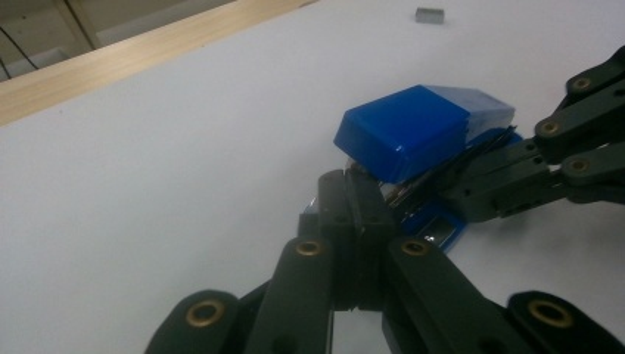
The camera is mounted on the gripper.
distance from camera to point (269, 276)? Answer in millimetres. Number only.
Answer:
139
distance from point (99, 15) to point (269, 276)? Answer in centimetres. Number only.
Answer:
136.2
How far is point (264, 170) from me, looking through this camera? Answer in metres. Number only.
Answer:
0.177
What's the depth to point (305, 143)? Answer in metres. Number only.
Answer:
0.190
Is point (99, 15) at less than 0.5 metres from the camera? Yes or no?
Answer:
no
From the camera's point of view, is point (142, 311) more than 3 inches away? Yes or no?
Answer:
yes
